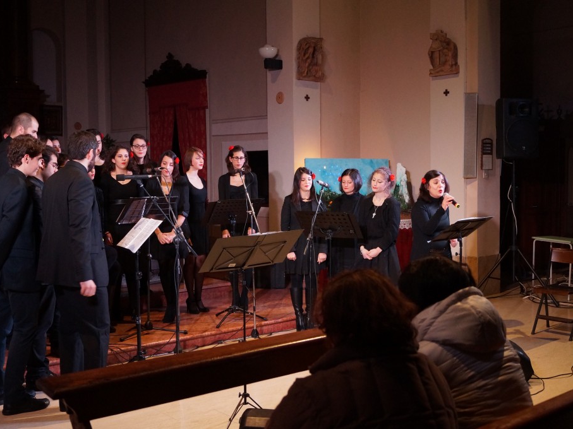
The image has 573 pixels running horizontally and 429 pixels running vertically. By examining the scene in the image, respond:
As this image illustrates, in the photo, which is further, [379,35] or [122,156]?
[379,35]

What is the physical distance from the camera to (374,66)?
28.9ft

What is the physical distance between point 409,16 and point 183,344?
5.15 metres

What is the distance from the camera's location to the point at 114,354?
16.8 feet

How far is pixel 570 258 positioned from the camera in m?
6.33

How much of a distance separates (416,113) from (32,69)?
22.8 feet

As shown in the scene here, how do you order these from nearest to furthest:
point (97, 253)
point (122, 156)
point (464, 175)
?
point (97, 253) < point (122, 156) < point (464, 175)

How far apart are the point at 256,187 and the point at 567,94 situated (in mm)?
5767

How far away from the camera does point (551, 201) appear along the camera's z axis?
32.5ft

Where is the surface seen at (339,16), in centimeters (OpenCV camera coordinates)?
(68, -252, 854)

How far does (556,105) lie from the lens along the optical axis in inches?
399

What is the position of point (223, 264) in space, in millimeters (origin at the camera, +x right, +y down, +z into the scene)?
(-438, 348, 4685)

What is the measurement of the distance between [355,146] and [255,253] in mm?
4344

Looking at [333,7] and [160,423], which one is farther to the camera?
[333,7]

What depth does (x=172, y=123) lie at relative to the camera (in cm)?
1042

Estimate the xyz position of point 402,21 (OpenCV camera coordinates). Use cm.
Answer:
(147, -245, 848)

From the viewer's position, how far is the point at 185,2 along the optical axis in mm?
10204

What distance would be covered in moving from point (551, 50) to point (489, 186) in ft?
11.6

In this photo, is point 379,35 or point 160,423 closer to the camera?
point 160,423

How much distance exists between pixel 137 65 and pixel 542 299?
25.2ft

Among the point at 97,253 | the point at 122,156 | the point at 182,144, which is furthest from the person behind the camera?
the point at 182,144

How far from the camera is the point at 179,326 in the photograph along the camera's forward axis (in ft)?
17.4

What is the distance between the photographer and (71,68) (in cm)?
1175
